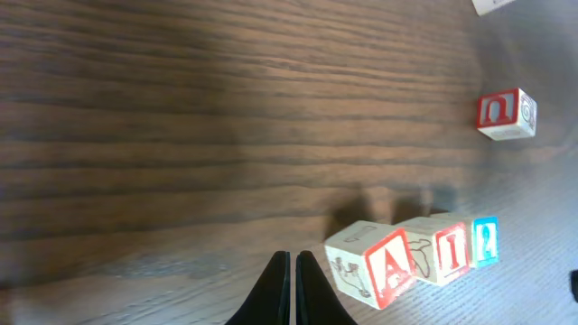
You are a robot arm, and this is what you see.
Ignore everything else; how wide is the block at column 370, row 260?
~41 millimeters
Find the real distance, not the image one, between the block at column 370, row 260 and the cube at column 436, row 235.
~50 millimeters
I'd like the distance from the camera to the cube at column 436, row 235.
~158 millimeters
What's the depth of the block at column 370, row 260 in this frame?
~132 millimeters
